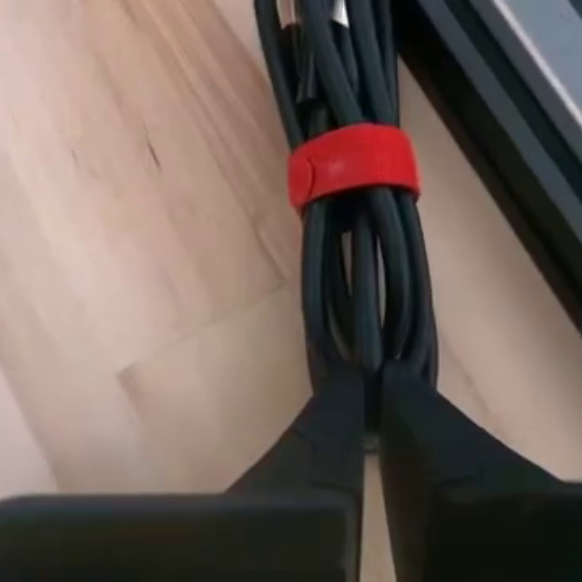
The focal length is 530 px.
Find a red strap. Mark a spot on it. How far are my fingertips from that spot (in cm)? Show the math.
Where the fingertips would meet: at (367, 383), depth ≈ 10.9 cm
Red strap: at (354, 167), depth ≈ 11.2 cm
Ahead = object depth − fingertip depth = 11.2 − 10.9 = 0.3 cm
Right of the fingertips ≈ -0.2 cm
Down from the fingertips ≈ -4.5 cm
Distance = √(ahead² + right² + down²) = √(0.3² + (-0.2)² + (-4.5)²) = 4.5 cm
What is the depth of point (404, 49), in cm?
15.0
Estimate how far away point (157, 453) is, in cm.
12.1
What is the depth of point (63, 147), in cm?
13.4
